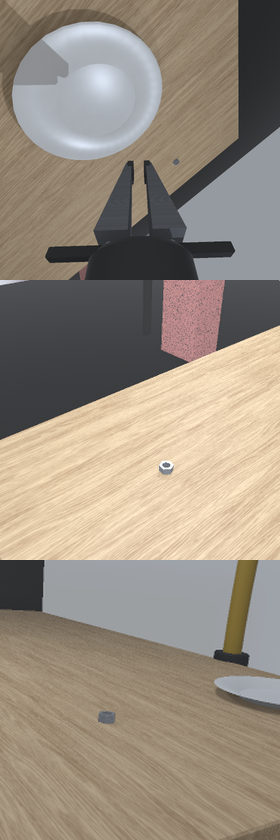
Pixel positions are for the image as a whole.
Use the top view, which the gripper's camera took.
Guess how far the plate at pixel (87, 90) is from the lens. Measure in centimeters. Somewhere near 22 cm.
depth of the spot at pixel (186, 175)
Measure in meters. Its depth is about 0.64 m.
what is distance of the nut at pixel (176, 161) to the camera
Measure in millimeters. About 490 mm.
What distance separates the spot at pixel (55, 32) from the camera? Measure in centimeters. Maybe 15 cm.
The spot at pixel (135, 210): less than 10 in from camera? no
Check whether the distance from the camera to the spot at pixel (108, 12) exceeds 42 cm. no
